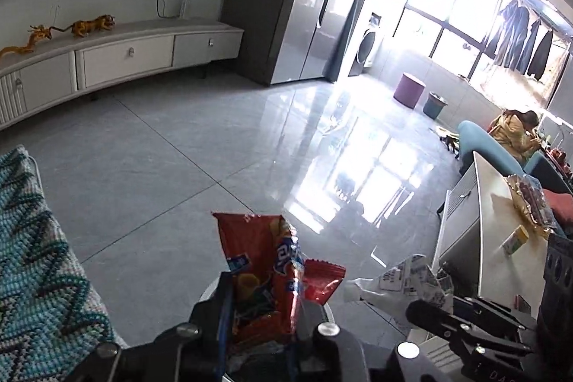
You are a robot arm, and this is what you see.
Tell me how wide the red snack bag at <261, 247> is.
2.9 centimetres

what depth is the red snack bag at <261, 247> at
11.2 centimetres

